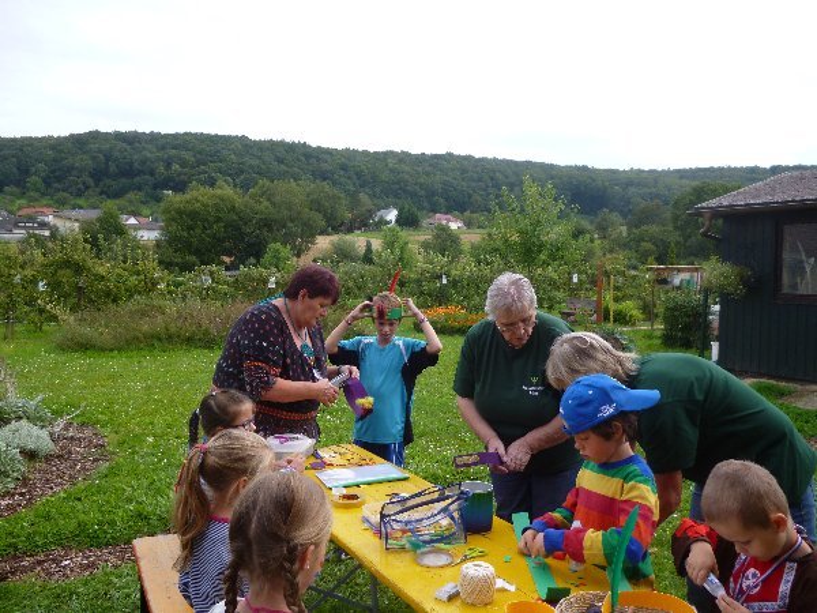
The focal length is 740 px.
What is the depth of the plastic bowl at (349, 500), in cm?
315.6
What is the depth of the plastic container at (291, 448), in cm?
324.4
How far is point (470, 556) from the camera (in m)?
2.547
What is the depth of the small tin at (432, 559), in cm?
251.8
